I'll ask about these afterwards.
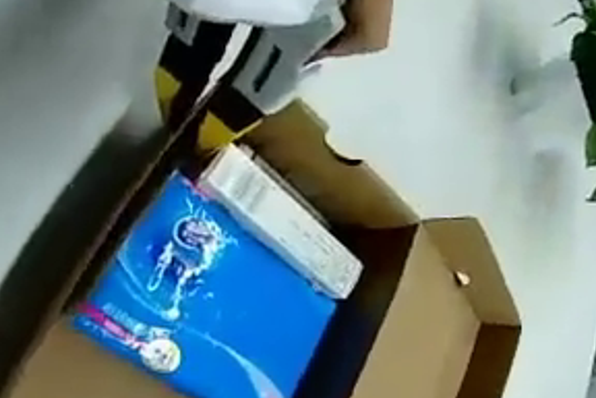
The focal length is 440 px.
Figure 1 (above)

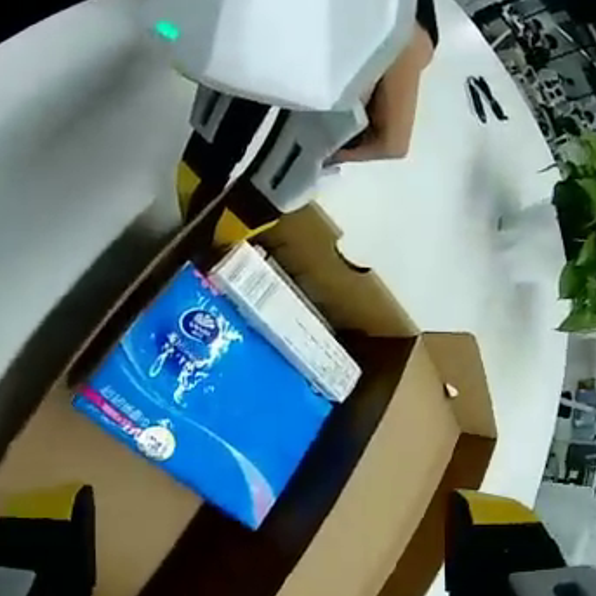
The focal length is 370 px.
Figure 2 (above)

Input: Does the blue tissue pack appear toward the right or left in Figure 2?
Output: Left.
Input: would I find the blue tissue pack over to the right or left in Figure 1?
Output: Left.
